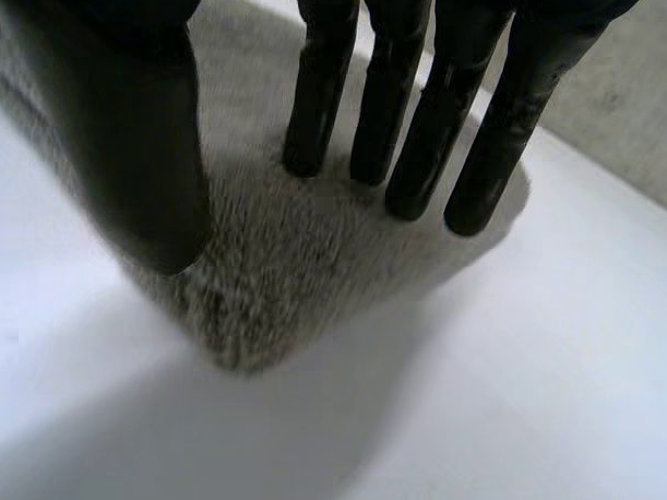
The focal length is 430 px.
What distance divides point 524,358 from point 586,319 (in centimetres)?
7.8

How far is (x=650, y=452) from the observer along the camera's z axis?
0.183 m

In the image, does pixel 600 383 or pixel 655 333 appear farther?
pixel 655 333

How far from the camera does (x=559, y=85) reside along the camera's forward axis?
0.595 metres

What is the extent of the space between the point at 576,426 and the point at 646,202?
48.7 cm

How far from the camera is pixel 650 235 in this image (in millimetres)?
432

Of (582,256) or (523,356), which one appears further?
(582,256)

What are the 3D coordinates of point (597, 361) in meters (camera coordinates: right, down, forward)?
(0.133, 0.056, 0.217)

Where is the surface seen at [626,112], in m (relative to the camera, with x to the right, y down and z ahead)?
(0.383, -0.179, 0.559)

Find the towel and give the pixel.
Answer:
(278,271)

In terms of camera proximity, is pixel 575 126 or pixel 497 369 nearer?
pixel 497 369

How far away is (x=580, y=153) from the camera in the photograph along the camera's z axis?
594 millimetres

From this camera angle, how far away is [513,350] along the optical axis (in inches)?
7.64

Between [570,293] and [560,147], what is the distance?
38.8 cm

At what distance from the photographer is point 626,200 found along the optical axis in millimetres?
503

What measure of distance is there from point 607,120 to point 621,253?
0.309 m

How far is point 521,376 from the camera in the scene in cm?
18.4

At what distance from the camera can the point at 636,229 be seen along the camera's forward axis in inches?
16.96
